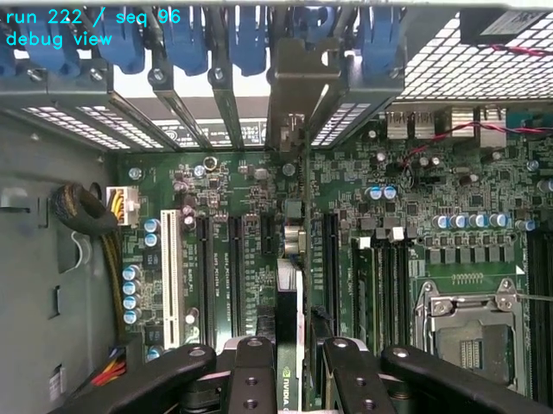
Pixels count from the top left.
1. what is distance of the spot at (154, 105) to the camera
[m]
0.137 meters.
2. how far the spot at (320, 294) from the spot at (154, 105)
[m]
0.155 meters.
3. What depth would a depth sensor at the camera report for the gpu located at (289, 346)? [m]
0.130 meters.
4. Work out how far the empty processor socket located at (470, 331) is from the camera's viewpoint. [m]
0.231 meters.
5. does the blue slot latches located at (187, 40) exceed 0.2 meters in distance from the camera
Nope.
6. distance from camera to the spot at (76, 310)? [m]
0.180 meters.
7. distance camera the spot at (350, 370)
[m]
0.091 meters.
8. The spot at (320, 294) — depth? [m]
0.227 meters.
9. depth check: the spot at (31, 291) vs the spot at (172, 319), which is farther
The spot at (172, 319).
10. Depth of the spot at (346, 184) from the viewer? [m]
0.231 meters.
